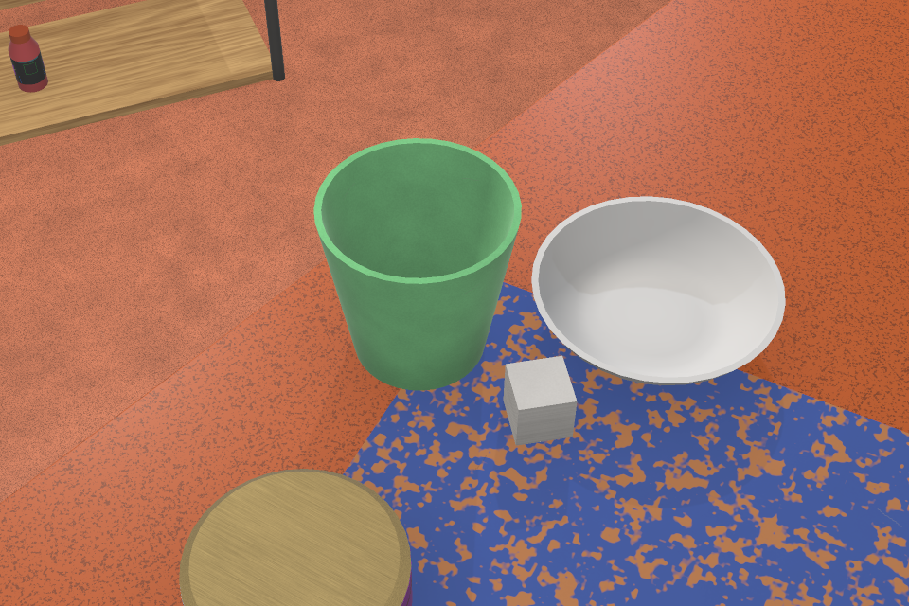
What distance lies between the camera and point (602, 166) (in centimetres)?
69.5

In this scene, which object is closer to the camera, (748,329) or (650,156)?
(748,329)

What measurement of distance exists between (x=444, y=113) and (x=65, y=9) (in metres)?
0.682

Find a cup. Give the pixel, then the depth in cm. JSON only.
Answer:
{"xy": [418, 236], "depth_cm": 61.0}

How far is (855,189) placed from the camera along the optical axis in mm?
685

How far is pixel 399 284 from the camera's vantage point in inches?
20.70

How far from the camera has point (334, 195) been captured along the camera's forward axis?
567 mm

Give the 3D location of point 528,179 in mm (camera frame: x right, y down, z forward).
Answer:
(38, -62, 688)

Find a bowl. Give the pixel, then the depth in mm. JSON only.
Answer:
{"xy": [658, 290], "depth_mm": 630}

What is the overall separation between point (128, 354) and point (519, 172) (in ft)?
3.881

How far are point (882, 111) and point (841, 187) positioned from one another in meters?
0.068

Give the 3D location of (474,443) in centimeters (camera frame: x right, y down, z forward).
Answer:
(0.9, 6.0, 57.6)

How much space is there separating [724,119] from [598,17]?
1.596 metres

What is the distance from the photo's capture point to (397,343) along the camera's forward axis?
0.563 m

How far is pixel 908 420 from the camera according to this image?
0.589 meters

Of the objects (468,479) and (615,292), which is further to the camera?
(615,292)

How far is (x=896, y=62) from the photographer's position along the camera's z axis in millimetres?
753

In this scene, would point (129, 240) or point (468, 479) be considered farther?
point (129, 240)

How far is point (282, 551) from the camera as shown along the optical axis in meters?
0.500
